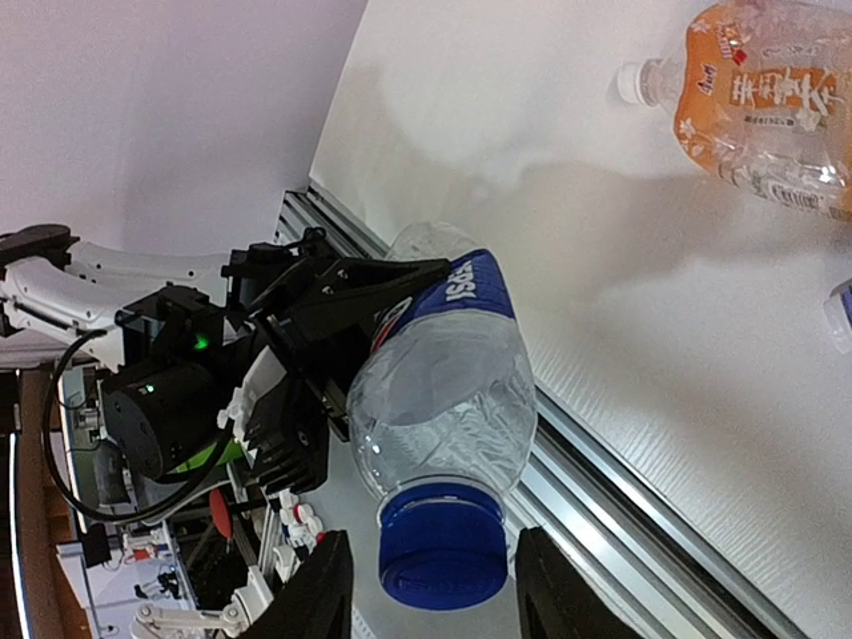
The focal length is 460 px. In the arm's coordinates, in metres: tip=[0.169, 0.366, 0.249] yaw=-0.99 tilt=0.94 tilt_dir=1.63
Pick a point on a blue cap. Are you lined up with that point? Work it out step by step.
Blue cap: at (442, 545)
Where the gripper would land if lowered vertically: (433, 551)
Offset right in the picture ≈ 0.007 m
Offset up in the picture ≈ 0.006 m
Picture right, in the arm's axes = (cos(yaw), sin(yaw)) = (cos(-0.99), sin(-0.99)) = (0.549, -0.836)
Picture up, in the arm's axes = (-sin(yaw), cos(yaw)) = (0.836, 0.549)
Move = offset right × picture right + offset up × picture up = 0.007 × (0.549, -0.836) + 0.006 × (0.836, 0.549) = (0.009, -0.003) m
New position = tip + move = (0.169, 0.366) + (0.009, -0.003) = (0.178, 0.363) m
Distance to move = √(0.009² + (-0.003)²) = 0.009 m
Lined up (within 0.02 m)? 0.009 < 0.02, so yes
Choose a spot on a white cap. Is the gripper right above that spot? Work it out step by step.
White cap: at (629, 79)
Where the gripper would land if lowered vertically: (433, 551)
Offset right in the picture ≈ -0.036 m, after correcting for the viewing angle (in raw pixels, the point is right of the landing spot)
Offset up in the picture ≈ 0.206 m
Picture right, in the arm's axes = (cos(yaw), sin(yaw)) = (cos(-0.99), sin(-0.99)) = (0.549, -0.836)
Picture up, in the arm's axes = (-sin(yaw), cos(yaw)) = (0.836, 0.549)
Move = offset right × picture right + offset up × picture up = -0.036 × (0.549, -0.836) + 0.206 × (0.836, 0.549) = (0.152, 0.143) m
New position = tip + move = (0.169, 0.366) + (0.152, 0.143) = (0.321, 0.509) m
Distance to move = √(0.152² + 0.143²) = 0.209 m
Lined up (within 0.02 m)? 0.209 ≥ 0.02, so no
